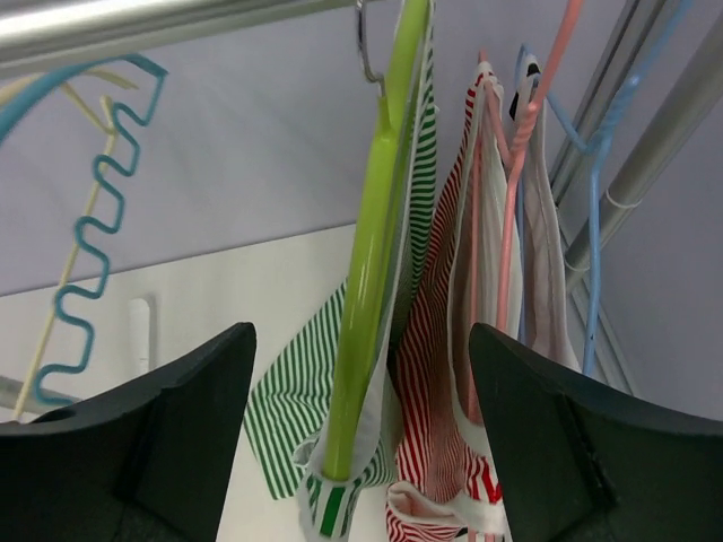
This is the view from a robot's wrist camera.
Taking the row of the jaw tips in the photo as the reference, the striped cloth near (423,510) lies below it.
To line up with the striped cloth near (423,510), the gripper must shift right.
